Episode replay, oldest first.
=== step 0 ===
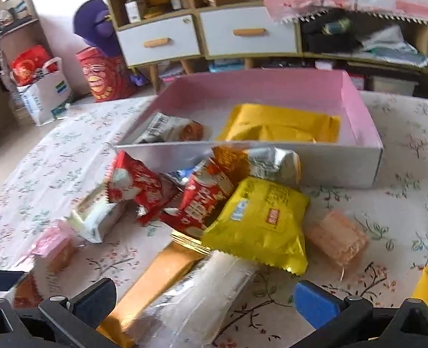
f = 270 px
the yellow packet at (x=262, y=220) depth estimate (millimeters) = 170
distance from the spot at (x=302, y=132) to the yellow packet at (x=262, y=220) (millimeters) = 111
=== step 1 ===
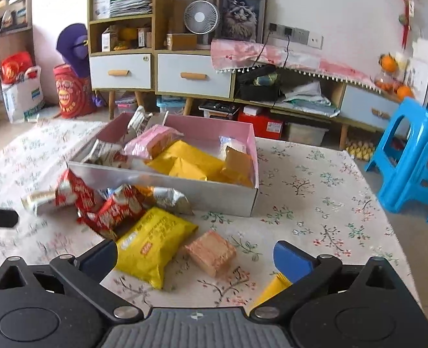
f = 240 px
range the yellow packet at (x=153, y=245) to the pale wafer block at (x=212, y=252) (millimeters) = 56
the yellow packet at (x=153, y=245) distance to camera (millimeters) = 218
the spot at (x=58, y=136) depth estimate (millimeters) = 453
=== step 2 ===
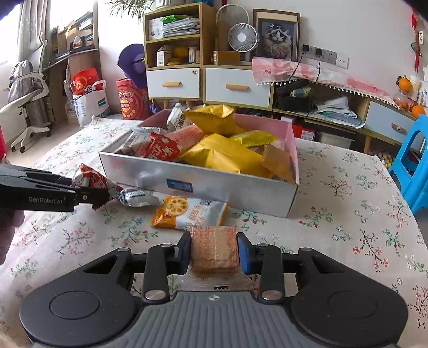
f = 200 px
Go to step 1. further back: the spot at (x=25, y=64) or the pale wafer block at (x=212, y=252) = spot at (x=25, y=64)
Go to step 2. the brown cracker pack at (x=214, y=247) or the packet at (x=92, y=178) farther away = packet
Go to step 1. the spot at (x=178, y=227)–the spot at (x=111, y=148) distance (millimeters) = 161
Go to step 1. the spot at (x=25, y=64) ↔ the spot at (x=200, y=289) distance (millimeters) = 1830
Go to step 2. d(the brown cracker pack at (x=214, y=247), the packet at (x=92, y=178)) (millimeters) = 172
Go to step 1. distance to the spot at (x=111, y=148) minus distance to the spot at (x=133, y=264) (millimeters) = 112
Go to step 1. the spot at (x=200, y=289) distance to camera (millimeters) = 210
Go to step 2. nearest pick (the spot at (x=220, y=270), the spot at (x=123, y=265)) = spot at (x=123, y=265)
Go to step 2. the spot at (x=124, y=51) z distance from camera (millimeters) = 1014
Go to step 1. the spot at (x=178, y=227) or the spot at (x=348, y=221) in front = spot at (x=178, y=227)
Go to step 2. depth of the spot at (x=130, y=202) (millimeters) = 206
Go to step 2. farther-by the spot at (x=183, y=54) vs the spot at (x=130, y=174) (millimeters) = 830
